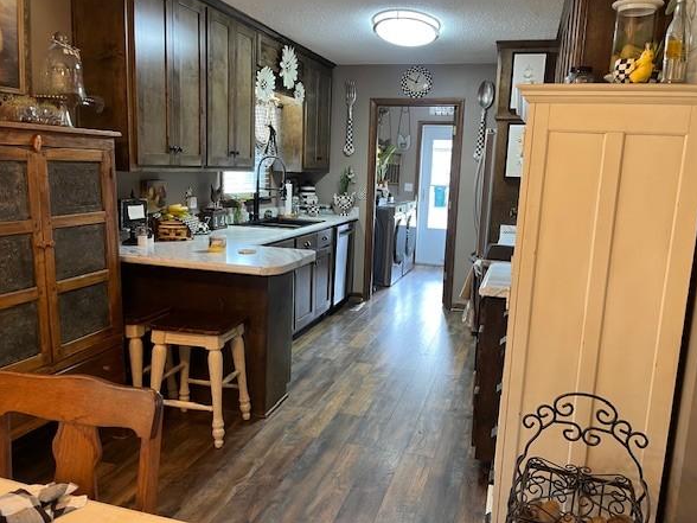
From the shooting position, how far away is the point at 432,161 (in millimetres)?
7869

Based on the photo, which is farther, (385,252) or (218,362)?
(385,252)

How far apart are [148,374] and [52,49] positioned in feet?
5.61

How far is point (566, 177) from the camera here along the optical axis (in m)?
1.54

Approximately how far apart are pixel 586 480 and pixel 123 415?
120cm

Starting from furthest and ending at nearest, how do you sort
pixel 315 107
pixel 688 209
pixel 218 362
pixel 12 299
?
pixel 315 107 → pixel 218 362 → pixel 12 299 → pixel 688 209

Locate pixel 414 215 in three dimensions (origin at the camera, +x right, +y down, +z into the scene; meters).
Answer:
(0.94, -0.66, 7.84)

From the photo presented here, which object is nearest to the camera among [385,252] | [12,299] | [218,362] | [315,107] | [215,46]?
[12,299]

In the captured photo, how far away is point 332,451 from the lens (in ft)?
8.90

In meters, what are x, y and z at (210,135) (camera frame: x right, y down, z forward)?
(-0.89, -0.81, 3.58)

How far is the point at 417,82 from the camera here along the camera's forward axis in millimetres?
5272

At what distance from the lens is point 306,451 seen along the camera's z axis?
2711 millimetres

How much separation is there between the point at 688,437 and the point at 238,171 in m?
3.33

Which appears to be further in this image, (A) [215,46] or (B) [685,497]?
(A) [215,46]

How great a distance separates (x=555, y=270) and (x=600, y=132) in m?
0.40

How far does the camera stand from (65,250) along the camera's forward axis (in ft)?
7.93

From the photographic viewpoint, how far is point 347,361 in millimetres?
3983

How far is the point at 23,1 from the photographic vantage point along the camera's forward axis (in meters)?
2.59

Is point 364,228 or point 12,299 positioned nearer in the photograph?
point 12,299

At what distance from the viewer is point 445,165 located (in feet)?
25.8

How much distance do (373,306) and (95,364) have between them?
3289 millimetres

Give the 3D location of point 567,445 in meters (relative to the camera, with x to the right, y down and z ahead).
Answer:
(0.66, 0.55, 1.65)

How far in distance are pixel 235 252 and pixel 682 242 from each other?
227 centimetres
